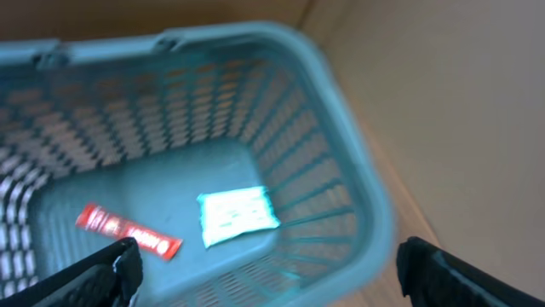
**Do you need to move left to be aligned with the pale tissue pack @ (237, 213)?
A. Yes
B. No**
A

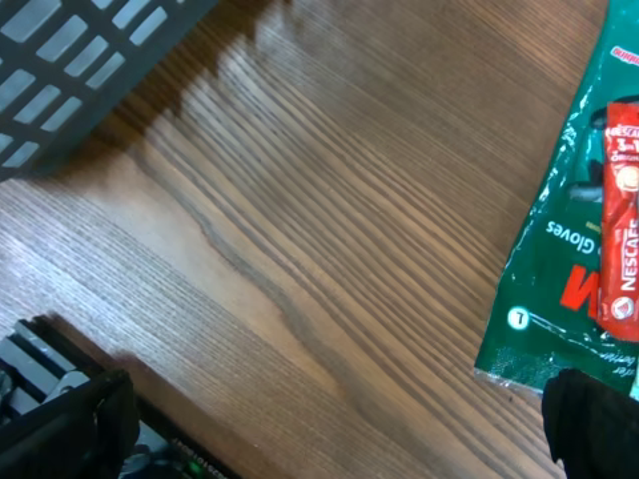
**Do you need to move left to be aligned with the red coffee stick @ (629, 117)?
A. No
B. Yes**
A

